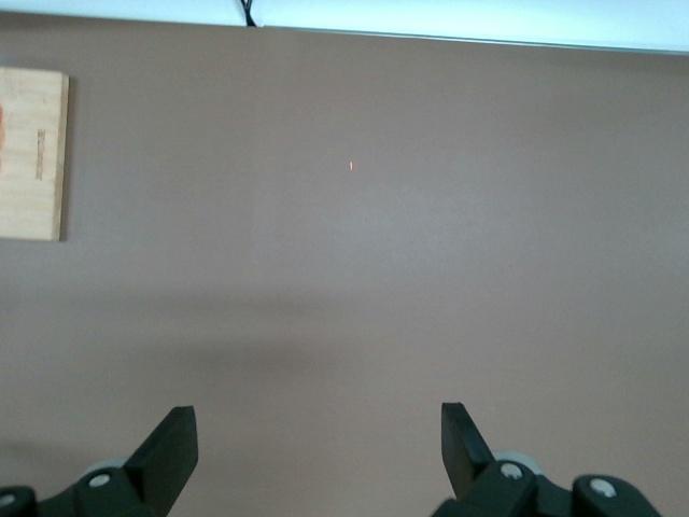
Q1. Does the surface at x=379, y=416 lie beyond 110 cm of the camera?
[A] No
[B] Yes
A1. [A] No

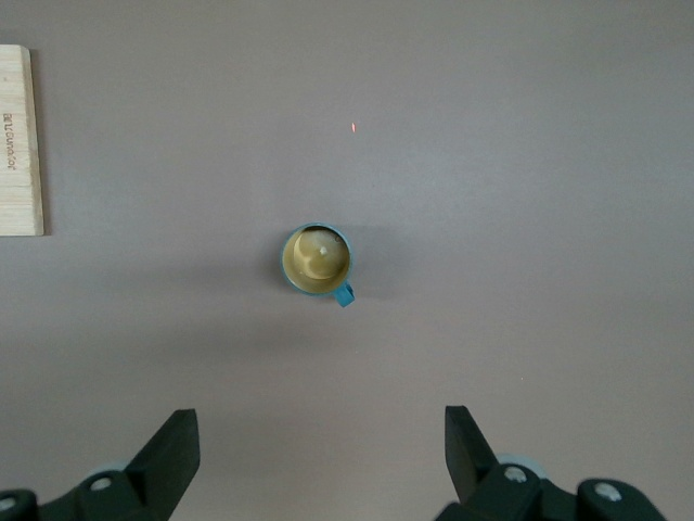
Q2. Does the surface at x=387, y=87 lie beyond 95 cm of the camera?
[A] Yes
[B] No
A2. [B] No

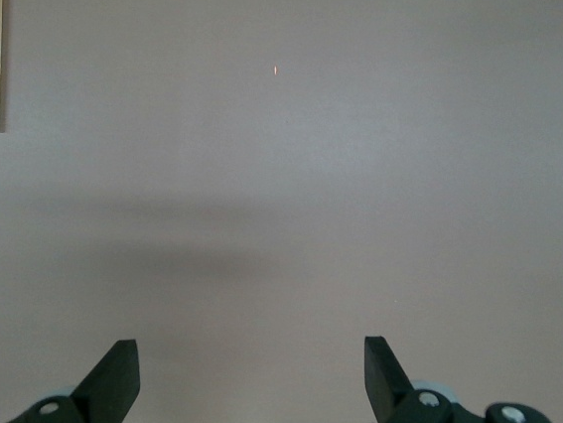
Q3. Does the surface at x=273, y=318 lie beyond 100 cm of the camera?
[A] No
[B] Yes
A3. [A] No

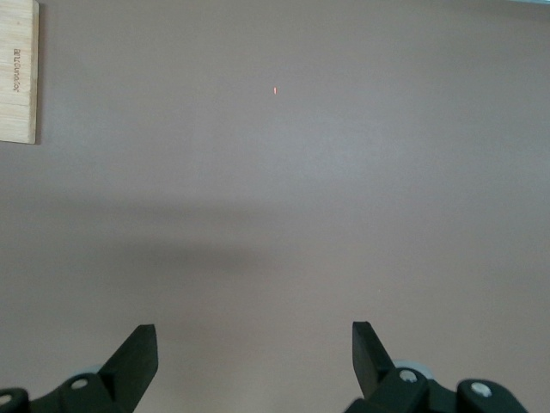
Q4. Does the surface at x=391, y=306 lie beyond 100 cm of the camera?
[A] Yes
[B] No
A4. [B] No

